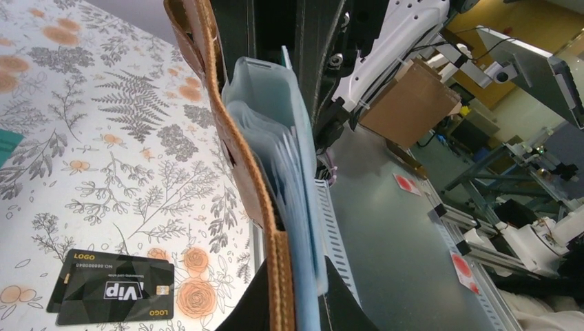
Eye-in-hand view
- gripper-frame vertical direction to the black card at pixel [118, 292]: Down.
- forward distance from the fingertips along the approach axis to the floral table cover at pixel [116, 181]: 21.6 centimeters.
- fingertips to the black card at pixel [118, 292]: 23.6 centimeters.
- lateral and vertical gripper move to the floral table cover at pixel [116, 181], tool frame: Left: 20.1 centimeters, then down: 8.4 centimeters.
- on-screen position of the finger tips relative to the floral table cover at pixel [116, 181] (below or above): Below.
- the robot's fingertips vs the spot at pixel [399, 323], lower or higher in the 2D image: Higher.
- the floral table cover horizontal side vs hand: Left.
